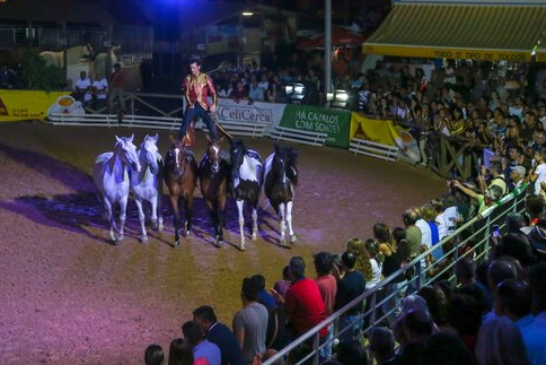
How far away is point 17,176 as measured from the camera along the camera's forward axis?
20462 mm

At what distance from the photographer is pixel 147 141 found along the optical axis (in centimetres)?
1571

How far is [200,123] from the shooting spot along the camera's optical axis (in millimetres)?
27369

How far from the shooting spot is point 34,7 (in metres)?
35.4

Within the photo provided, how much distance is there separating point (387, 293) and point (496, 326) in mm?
4468

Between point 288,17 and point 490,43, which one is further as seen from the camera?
point 288,17

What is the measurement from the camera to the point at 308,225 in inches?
695

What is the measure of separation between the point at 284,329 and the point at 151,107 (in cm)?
1875

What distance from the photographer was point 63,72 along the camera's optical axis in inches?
1175

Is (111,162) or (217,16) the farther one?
(217,16)

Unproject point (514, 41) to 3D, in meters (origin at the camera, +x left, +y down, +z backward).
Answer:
(-6.36, -3.71, -24.19)

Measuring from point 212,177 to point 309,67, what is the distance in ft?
52.9

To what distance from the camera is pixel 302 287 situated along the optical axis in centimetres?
895

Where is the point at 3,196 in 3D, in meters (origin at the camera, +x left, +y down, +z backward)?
(5.52, 0.28, -18.87)

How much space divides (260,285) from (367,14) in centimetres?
3431

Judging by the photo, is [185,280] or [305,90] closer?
[185,280]

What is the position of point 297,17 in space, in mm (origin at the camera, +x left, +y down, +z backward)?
(-1064, -7226, -40363)

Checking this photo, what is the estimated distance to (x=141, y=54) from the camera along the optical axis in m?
40.2

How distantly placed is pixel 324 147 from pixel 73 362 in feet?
47.5

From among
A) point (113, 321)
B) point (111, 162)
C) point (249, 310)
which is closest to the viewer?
point (249, 310)

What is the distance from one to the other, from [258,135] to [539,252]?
1828cm

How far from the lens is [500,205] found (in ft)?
38.5

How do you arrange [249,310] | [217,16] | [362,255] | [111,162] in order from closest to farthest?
[249,310] < [362,255] < [111,162] < [217,16]
